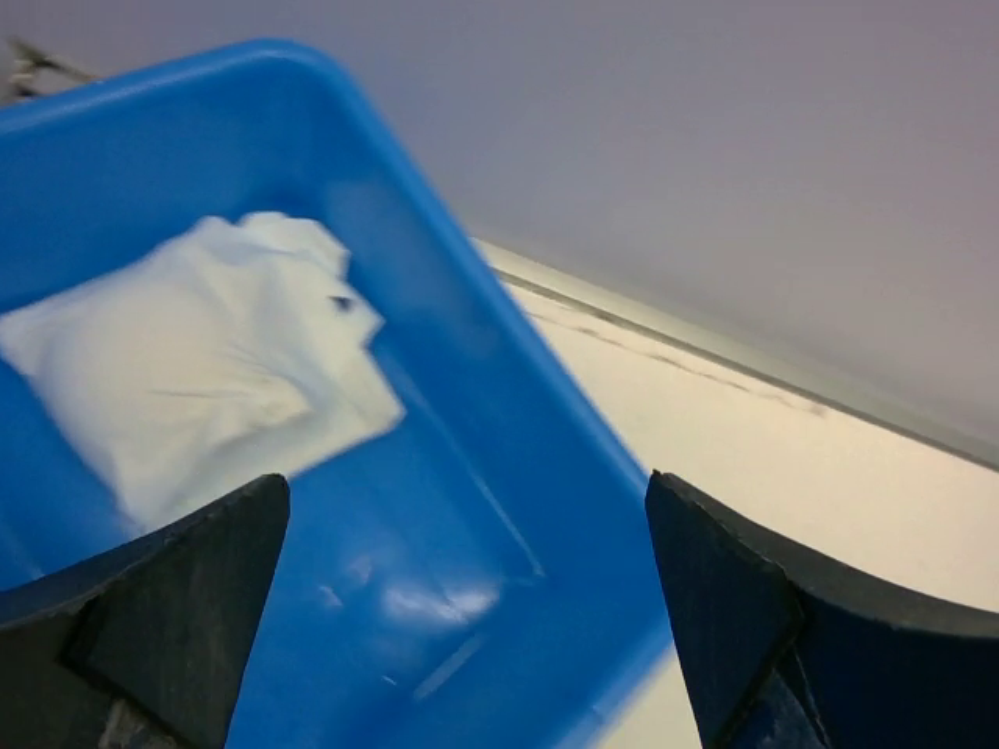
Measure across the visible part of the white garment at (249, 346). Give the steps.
Actual span: about 18.5 cm
Edges: (65, 435), (359, 294)
Span in pixels = sqrt((359 - 65)^2 + (435 - 294)^2) = 326 px
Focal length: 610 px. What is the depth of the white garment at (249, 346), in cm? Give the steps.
Depth = focal length * actual span / span in pixels = 610 * 18.5 / 326 = 34.6 cm
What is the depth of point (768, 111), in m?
0.330
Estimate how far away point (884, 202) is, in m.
0.368
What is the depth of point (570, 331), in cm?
48.8
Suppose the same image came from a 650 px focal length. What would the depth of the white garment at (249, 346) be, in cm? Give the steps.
Depth = focal length * actual span / span in pixels = 650 * 18.5 / 326 = 36.9 cm
